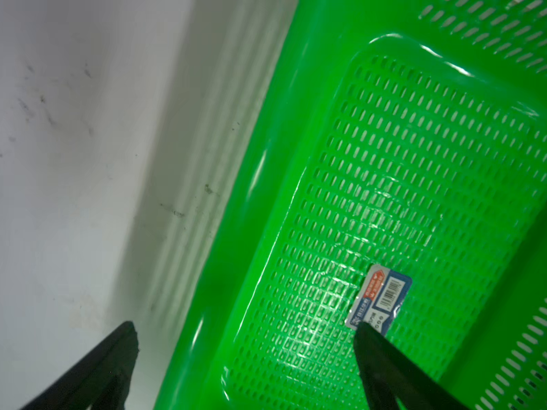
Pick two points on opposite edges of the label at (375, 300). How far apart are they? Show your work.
True size ≈ 3.7 cm
Edge pixels: (358, 293), (399, 311)
Size in the image = √((399 − 358)² + (311 − 293)²) = 45 px
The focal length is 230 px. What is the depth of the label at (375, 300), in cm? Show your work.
Distance from the camera = focal length × true size ÷ size in the image = 230 × 3.7 ÷ 45 = 18.9 cm
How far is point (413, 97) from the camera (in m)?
0.16
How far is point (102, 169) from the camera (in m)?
0.18
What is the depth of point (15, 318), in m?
0.21
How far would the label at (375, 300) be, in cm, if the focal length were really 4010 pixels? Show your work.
Distance from the camera = focal length × true size ÷ size in the image = 4010 × 3.7 ÷ 45 = 329.7 cm
